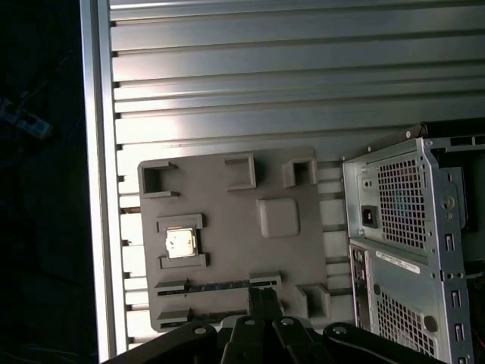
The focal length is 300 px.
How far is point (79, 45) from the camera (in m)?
1.235
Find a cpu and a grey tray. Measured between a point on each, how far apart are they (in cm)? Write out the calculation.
Cpu: at (182, 243), depth ≈ 35.3 cm
Grey tray: at (228, 205), depth ≈ 36.8 cm
Gap across the image ≈ 6.9 cm
Depth gap = 36.8 − 35.3 = 1.5 cm
Distance = √(gap across the image² + depth gap²) = √(6.9² + 1.5²) = 7.1 cm
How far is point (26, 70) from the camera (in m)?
1.228
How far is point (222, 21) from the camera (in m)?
0.385
